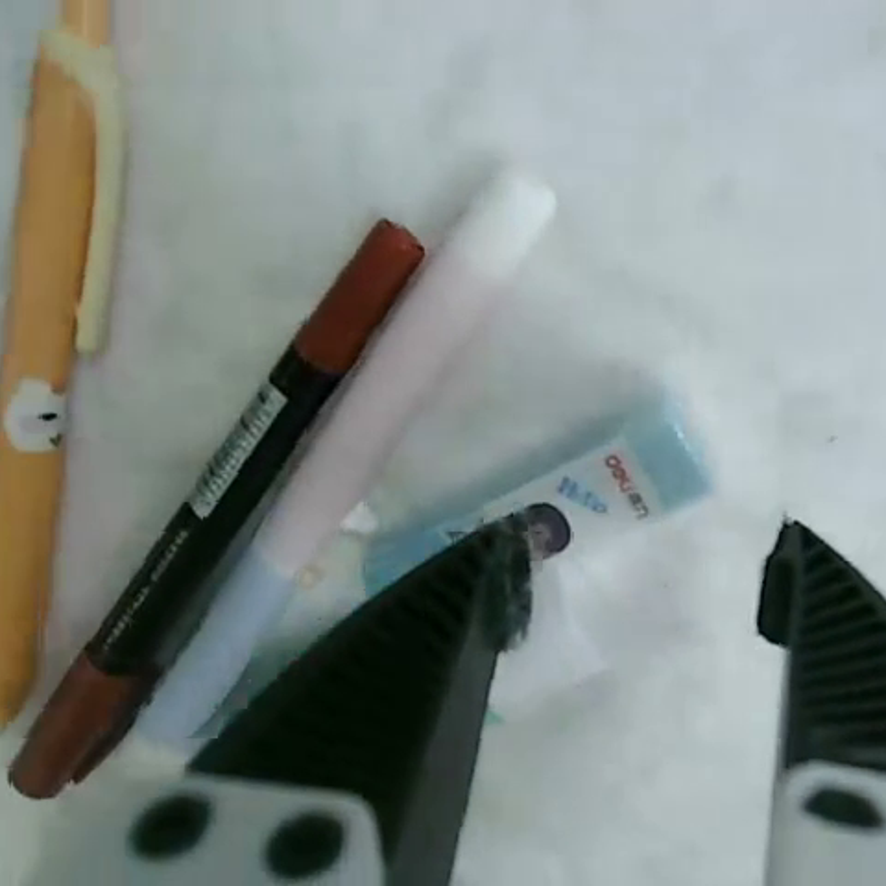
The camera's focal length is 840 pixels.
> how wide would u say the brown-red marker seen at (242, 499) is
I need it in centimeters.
1.6 cm
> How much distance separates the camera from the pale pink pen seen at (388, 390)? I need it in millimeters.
156 mm
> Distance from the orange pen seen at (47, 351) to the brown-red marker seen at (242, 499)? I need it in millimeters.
45 mm
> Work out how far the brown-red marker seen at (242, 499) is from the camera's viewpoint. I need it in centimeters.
16.2 cm
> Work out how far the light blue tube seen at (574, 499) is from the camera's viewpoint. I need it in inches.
6.3 in
